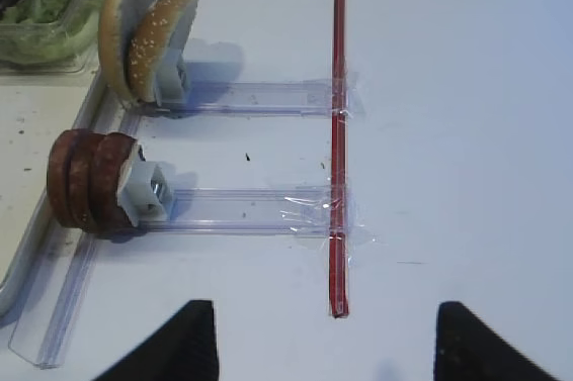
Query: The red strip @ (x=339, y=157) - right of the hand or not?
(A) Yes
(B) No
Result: (A)
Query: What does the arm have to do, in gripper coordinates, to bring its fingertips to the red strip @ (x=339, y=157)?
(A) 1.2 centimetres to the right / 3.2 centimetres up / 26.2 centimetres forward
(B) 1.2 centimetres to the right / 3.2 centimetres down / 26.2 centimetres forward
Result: (B)
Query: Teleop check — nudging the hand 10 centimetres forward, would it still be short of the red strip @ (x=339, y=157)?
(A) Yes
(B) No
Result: (A)
